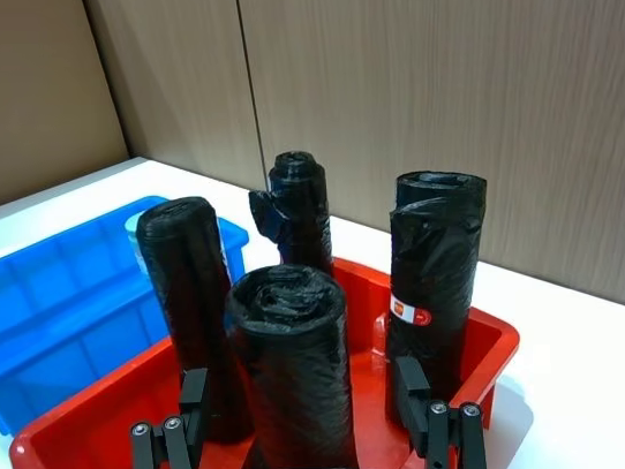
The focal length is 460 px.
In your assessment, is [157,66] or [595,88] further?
[157,66]

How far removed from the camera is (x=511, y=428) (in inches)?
11.60

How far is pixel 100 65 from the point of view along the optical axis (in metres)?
0.795

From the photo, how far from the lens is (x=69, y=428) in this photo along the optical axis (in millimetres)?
247

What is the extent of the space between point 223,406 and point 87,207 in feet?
1.692

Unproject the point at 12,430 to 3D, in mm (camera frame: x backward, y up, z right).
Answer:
(-297, -133, -204)

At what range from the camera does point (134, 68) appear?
745 mm

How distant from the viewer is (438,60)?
0.402 metres

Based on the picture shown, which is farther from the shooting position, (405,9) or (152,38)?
(152,38)

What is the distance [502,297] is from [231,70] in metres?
0.425

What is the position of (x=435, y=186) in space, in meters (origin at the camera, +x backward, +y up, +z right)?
(-0.233, 0.025, 0.062)

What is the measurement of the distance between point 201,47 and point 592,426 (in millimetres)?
592

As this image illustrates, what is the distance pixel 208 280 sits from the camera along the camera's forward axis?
9.63 inches

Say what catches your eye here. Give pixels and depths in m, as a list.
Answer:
- black tube [291,363]: 0.157 m

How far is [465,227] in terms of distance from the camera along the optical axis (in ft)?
0.763

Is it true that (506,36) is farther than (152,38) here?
No

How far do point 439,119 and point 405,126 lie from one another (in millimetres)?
39

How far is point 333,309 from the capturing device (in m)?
0.160
